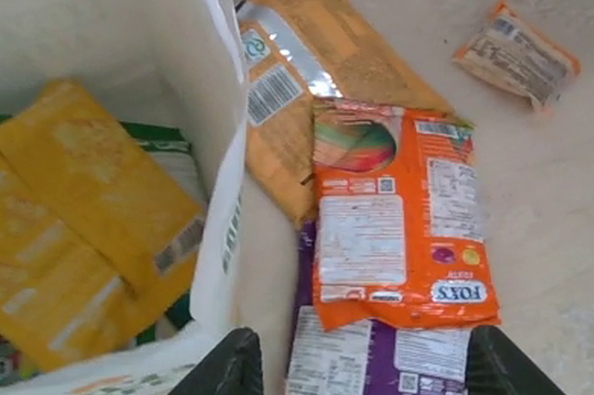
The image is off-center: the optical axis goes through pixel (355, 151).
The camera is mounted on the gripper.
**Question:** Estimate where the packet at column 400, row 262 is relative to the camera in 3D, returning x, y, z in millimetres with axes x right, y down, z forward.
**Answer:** (30, 75, 402)

